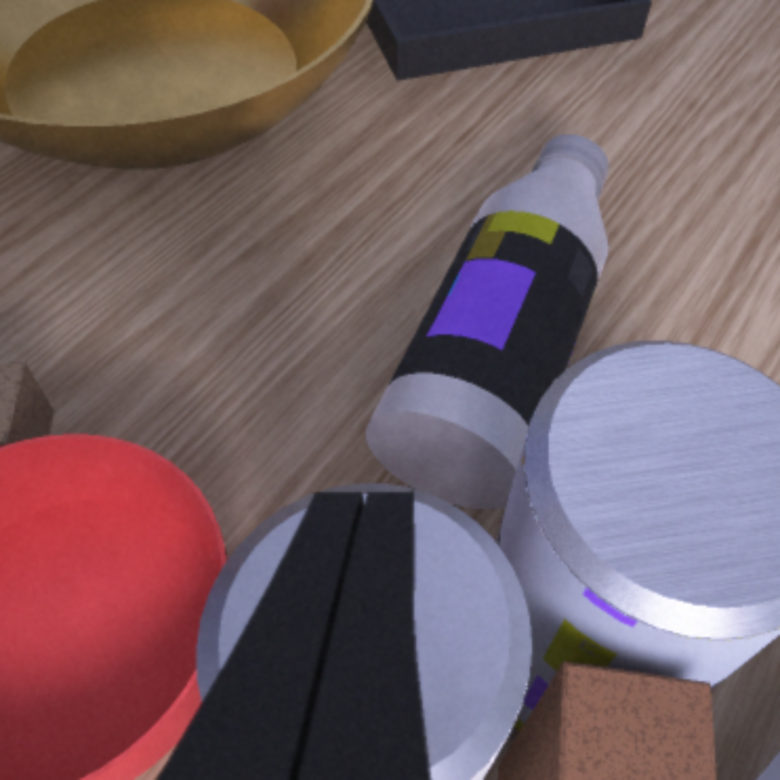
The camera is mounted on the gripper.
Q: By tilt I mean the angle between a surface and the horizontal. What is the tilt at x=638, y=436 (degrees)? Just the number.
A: 0
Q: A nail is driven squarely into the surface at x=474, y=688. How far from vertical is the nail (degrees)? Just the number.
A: 0
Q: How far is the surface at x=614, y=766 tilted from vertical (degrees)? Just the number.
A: 90
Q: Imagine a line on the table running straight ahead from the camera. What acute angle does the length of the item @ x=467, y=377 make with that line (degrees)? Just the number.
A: 23
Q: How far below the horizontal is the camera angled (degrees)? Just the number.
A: 57
